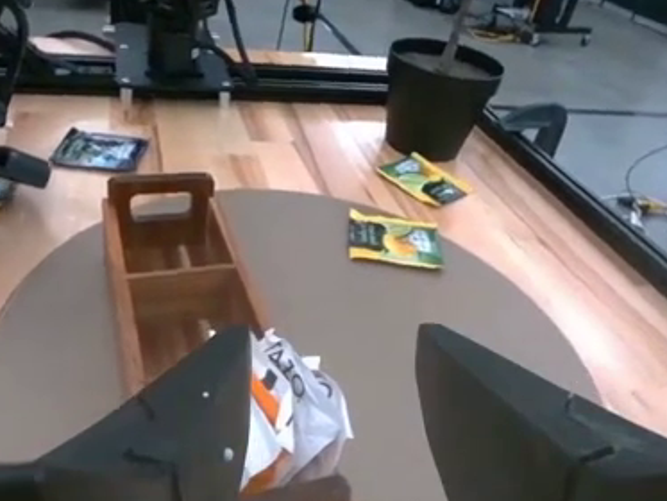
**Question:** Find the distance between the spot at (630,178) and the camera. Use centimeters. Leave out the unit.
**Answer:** 279.4

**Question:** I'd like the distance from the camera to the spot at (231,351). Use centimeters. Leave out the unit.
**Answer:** 8.9

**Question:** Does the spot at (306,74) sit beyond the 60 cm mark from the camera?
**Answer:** yes

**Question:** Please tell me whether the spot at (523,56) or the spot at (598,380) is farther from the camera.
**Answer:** spot at (523,56)

